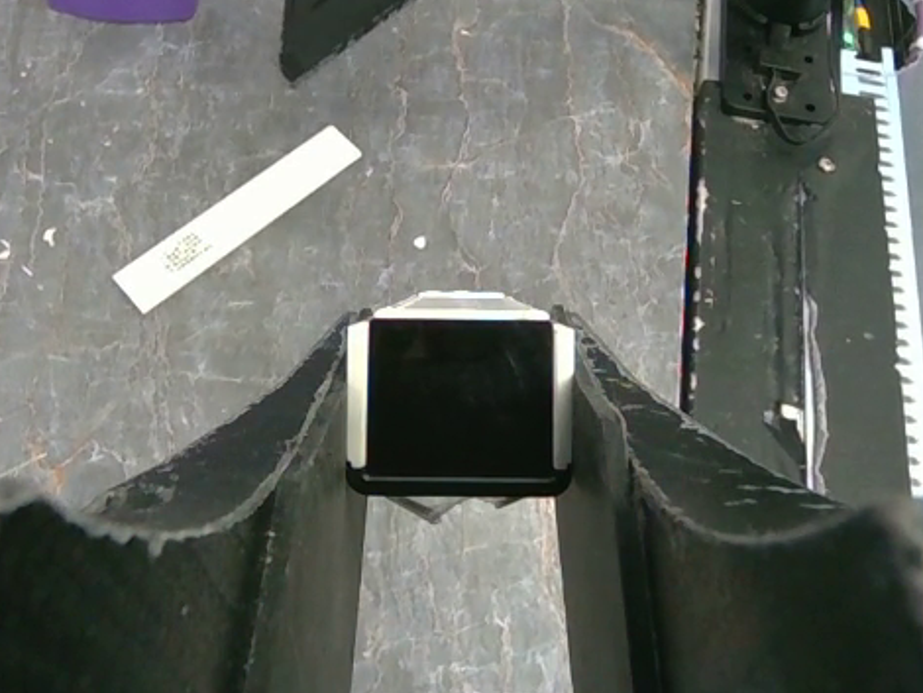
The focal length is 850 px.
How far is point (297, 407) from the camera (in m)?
0.10
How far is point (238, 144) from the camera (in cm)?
50.2
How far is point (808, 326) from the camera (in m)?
0.47
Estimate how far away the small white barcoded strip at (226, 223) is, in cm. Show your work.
True span ≈ 14.9 cm
Opposite edges: (127, 295), (344, 139)
Span in pixels = √((344 - 127)² + (295 - 139)²) = 267 px
Depth = focal length × true span / span in pixels = 850 × 14.9 / 267 = 47.4 cm
